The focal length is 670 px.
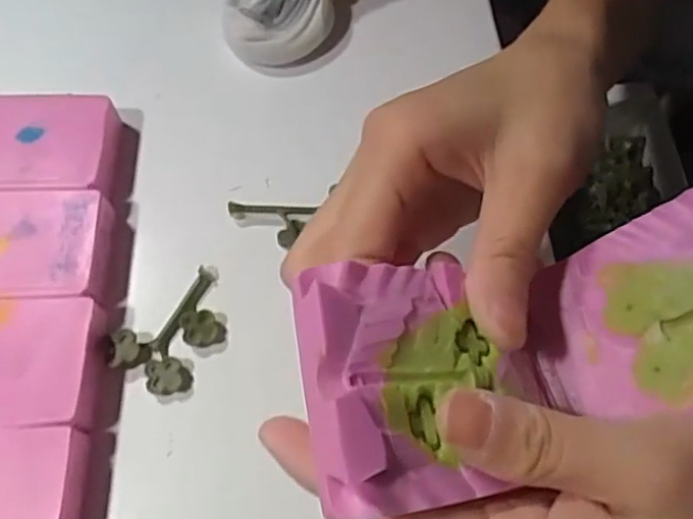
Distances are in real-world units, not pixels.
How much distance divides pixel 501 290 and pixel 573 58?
2.98 inches

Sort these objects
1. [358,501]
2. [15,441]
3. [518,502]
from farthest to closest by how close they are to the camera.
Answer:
[15,441] > [518,502] > [358,501]

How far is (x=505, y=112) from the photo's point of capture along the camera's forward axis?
0.18 meters

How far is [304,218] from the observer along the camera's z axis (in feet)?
0.92

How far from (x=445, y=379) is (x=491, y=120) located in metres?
0.07

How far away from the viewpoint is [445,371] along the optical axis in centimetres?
16.7

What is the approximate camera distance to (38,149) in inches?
10.93

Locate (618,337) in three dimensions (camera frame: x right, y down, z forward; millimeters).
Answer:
(76, 22, 184)

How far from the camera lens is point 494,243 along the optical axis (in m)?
0.18

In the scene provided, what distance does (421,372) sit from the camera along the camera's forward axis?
16.4cm

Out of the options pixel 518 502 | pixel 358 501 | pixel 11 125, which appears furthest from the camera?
pixel 11 125

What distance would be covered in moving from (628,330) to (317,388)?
0.09m

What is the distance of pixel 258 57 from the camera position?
305 millimetres

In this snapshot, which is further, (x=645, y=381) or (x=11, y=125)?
(x=11, y=125)

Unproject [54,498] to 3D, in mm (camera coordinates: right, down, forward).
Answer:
(-92, 76, 226)

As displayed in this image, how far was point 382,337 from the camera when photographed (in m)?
0.16

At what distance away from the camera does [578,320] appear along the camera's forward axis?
0.630 ft

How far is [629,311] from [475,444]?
0.06 m

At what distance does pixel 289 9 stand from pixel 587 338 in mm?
201

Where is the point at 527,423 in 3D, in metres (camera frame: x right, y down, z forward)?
(0.043, 0.039, 0.157)

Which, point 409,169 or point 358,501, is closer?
point 358,501

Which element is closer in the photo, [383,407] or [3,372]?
[383,407]

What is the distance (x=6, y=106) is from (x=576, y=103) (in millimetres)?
226
